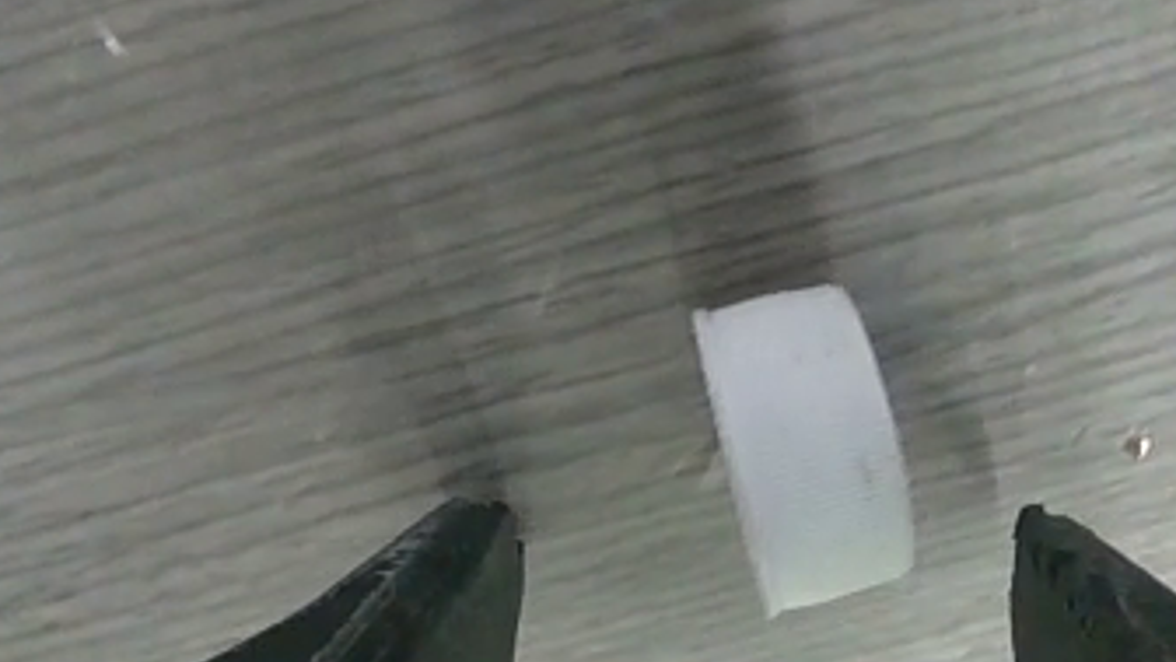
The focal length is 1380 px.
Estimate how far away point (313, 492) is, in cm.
14.8
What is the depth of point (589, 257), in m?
0.139
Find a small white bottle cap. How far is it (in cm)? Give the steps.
Pixel: (806, 450)
Edges: (769, 297), (851, 594)
Span in pixels = √((851 − 769)² + (594 − 297)²) = 308 px
Real span ≈ 3.2 cm
Depth = focal length × real span ÷ span in pixels = 1380 × 3.2 ÷ 308 = 14.3 cm
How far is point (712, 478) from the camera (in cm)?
15.4
